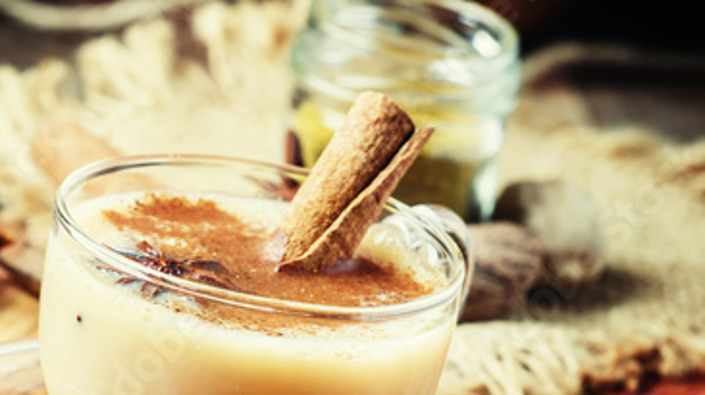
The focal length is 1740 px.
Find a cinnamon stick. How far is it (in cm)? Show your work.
Location: (351, 182)
Edge pixels: (297, 268), (399, 108)
Apparent size = sqrt((399 - 297)**2 + (268 - 108)**2) = 190 px
True size ~ 4.3 cm
Distance from the camera = focal length * true size / apparent size = 1740 * 4.3 / 190 = 39.4 cm
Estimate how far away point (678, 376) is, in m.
0.521
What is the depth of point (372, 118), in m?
0.395
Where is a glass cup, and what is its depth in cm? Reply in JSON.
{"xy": [232, 361], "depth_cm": 34.8}
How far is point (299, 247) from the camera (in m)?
0.379
